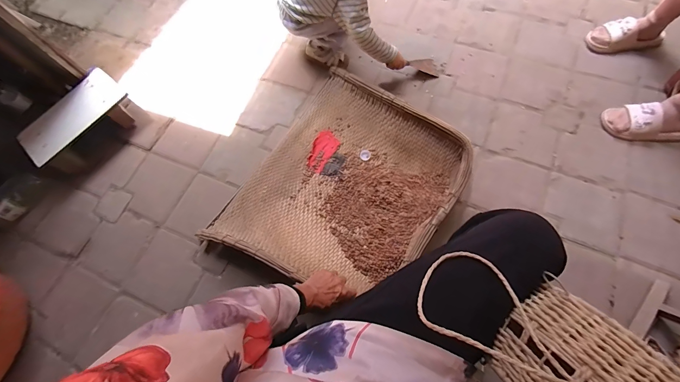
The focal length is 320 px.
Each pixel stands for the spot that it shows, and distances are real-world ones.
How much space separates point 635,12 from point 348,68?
1.141 metres

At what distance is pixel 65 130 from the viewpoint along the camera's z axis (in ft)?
3.384

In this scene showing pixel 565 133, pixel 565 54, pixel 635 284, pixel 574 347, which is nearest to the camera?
pixel 574 347

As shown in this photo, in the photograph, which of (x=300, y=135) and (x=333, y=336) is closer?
(x=333, y=336)

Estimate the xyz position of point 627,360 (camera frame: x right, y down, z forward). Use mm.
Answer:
(260, 153, 288)

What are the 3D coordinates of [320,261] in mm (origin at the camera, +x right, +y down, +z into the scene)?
(-53, 188, 844)

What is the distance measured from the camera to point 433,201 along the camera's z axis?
92.4cm

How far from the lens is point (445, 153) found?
3.054ft

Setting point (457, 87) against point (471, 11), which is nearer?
point (457, 87)

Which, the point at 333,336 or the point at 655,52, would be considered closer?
the point at 333,336

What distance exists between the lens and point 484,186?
1.005 meters

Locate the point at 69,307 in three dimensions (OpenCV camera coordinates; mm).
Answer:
(-802, 347, 942)

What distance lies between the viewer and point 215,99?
174.9cm

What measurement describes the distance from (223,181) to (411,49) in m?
0.849

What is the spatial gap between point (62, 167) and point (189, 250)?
548mm

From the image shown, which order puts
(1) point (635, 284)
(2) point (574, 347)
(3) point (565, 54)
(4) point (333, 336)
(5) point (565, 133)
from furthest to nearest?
(3) point (565, 54), (5) point (565, 133), (1) point (635, 284), (4) point (333, 336), (2) point (574, 347)

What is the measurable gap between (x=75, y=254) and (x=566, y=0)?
198.7cm

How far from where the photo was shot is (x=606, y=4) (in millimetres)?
1249

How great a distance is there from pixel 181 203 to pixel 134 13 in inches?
40.61

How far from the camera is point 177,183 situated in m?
1.056

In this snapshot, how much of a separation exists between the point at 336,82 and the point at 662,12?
3.602ft

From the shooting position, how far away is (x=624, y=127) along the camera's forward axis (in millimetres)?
1005

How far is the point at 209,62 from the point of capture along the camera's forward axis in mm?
1657
